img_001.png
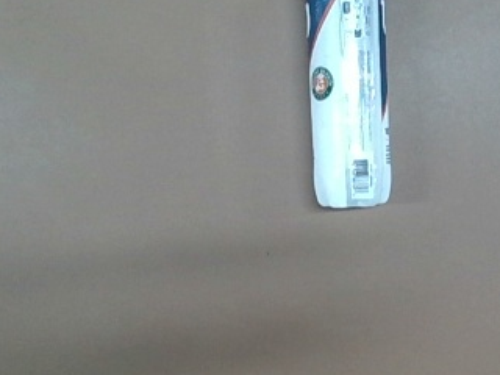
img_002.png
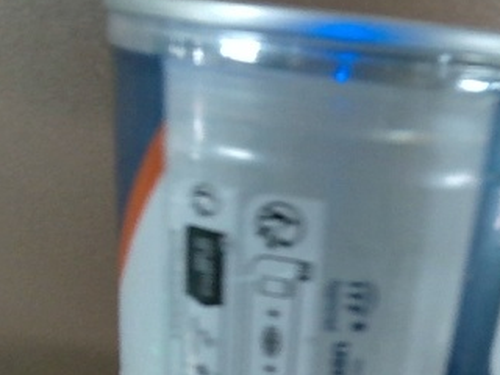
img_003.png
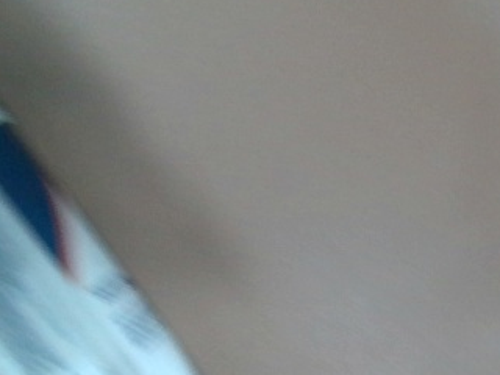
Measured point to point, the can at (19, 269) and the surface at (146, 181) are eight centimetres apart.
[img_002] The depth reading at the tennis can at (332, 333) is nine centimetres.
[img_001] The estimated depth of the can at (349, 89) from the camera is fifty-five centimetres.
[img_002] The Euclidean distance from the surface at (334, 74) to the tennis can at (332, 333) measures four centimetres.
